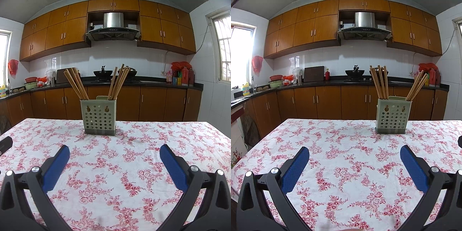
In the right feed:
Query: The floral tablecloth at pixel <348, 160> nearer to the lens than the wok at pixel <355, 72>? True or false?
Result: True.
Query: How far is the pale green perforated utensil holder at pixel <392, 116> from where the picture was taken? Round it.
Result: 39 cm.
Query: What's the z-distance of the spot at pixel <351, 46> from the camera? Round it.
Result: 177 cm.
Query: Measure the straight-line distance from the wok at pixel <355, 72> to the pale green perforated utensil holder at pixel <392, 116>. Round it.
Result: 133 cm.
